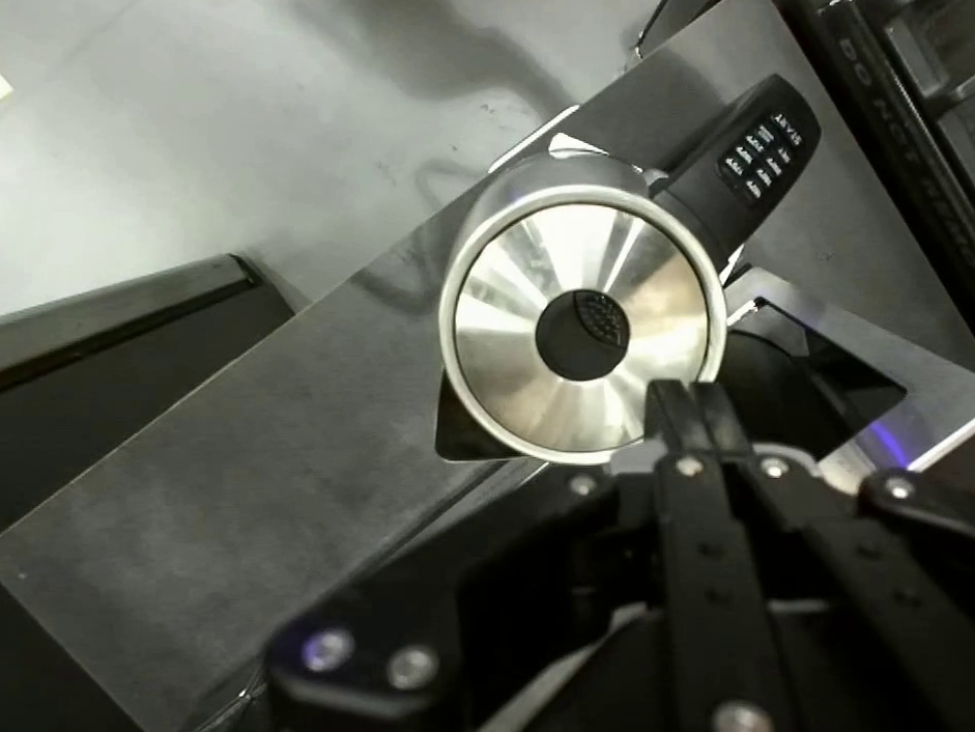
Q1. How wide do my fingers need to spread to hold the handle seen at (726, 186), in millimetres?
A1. Something like 41 millimetres.

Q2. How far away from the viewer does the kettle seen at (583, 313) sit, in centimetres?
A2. That's 30.1 centimetres.

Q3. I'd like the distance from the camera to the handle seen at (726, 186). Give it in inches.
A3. I'd say 12.0 inches.

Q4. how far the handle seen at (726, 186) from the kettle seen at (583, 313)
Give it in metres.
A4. They're about 0.077 metres apart.

